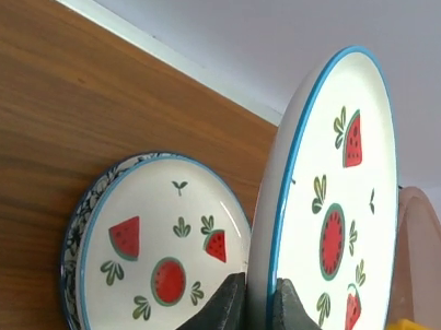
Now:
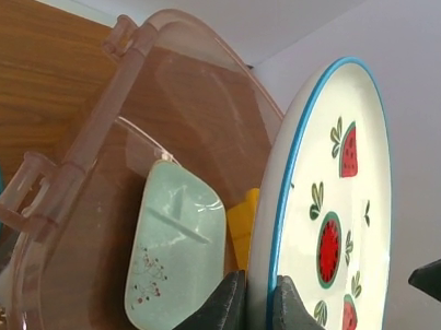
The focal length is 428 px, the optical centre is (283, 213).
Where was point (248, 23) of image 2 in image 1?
[426, 164]
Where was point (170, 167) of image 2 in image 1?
hidden
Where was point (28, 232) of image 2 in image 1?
out of view
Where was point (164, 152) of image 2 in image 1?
hidden
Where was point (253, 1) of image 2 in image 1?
[439, 152]
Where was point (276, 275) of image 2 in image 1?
moved
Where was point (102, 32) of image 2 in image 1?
hidden
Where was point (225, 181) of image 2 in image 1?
hidden
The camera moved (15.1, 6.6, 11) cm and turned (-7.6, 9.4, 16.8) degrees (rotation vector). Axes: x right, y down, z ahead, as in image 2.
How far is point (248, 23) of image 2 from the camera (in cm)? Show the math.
Match in image 1: (426, 164)
Lens distortion: small
Corrected for the turn = (426, 164) rotated by (7.6, -9.4, -16.8) degrees = (327, 80)
Shift in x = 327 − 248 = 79 px
Pixels from centre = 327 − 283 = 44 px
Depth = (focal length × move right − pixels from centre × move ahead) ÷ shift = (428 × 15.1 − 44 × 11) ÷ 79 = (6462.8 − 484) ÷ 79 = 5978.8 ÷ 79 = 75.7 cm
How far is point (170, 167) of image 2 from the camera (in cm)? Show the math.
Match in image 1: hidden, so can't triangulate
Depth ≈ 53.0 cm
